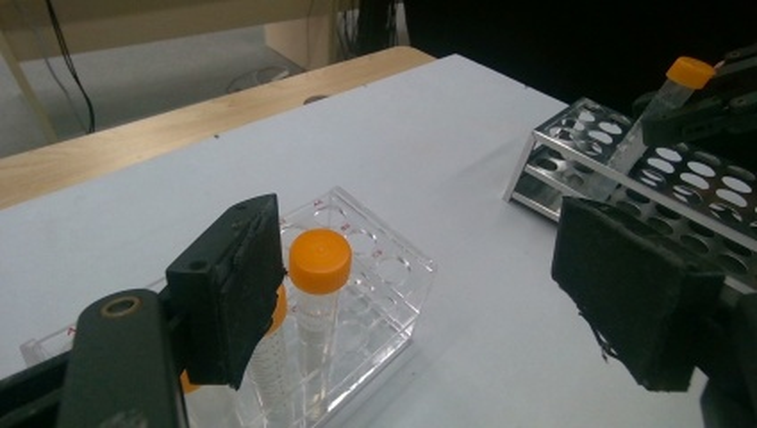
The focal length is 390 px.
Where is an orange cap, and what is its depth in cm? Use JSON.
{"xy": [322, 252], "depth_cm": 12.8}
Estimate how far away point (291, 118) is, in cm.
41.2
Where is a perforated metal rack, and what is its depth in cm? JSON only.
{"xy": [684, 191], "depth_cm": 26.7}
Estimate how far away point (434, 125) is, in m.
0.435
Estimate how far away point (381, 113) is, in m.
0.441
